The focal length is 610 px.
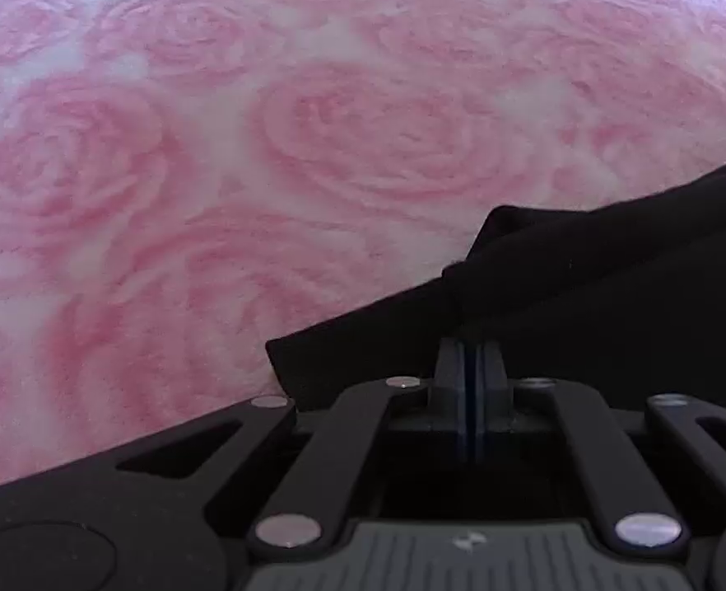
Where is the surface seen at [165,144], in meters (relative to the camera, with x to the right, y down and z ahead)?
(-0.089, -0.063, 0.254)

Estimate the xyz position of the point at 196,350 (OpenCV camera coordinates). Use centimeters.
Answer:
(-5.4, 1.8, 19.2)

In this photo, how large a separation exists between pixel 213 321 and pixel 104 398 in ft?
0.150

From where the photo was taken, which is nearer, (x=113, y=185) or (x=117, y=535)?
(x=117, y=535)

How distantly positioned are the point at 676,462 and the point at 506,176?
0.677 feet

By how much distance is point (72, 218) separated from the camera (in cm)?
22.1

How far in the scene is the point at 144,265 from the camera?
0.692 feet

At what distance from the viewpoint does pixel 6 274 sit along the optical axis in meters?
0.200

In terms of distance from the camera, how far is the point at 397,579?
0.191 feet

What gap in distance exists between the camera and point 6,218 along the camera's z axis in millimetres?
217

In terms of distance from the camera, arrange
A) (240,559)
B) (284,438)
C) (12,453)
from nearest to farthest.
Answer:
(240,559), (284,438), (12,453)

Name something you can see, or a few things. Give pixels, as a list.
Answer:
- pink rose blanket [317,92]

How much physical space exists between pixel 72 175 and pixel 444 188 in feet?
0.530

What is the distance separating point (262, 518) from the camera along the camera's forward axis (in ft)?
0.228

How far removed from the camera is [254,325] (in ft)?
0.656

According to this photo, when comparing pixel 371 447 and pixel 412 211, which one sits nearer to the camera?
pixel 371 447

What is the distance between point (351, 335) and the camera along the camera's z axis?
175 mm
